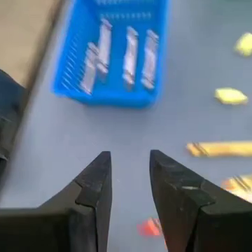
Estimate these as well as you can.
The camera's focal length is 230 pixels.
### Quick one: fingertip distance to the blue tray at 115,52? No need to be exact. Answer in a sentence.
The blue tray at 115,52 is 9 inches away.

